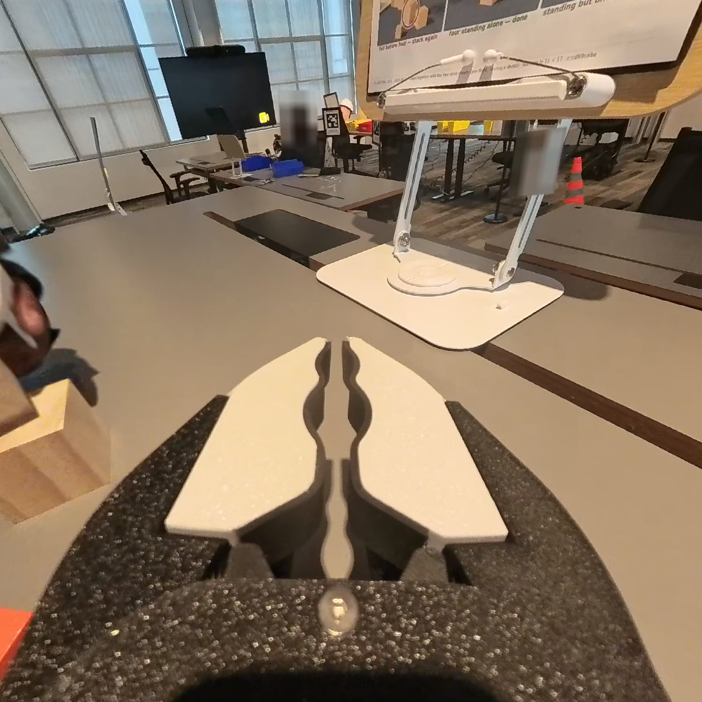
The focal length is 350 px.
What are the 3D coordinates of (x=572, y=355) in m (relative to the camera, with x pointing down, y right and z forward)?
(0.004, 0.167, 0.275)

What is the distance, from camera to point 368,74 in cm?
40.2

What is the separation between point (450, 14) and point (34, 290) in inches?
15.60

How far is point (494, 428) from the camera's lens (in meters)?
0.223

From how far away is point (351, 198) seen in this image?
258.9cm

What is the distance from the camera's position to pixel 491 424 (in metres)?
0.226

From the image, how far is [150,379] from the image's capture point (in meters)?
0.289

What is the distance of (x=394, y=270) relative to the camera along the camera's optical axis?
15.77 inches

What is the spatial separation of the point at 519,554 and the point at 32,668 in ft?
0.236

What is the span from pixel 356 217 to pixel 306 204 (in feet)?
0.495

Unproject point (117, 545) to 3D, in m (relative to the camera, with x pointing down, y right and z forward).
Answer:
(0.033, -0.039, 0.057)

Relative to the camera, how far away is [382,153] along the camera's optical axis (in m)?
3.779

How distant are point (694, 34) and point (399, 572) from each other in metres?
0.331

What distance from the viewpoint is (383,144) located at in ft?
12.397

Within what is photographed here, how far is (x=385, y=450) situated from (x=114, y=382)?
0.296 m

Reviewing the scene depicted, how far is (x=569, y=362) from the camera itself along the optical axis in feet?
0.882

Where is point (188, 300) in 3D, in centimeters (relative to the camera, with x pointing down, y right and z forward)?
(-5.9, -18.9, 40.4)

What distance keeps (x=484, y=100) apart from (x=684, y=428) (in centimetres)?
27.1
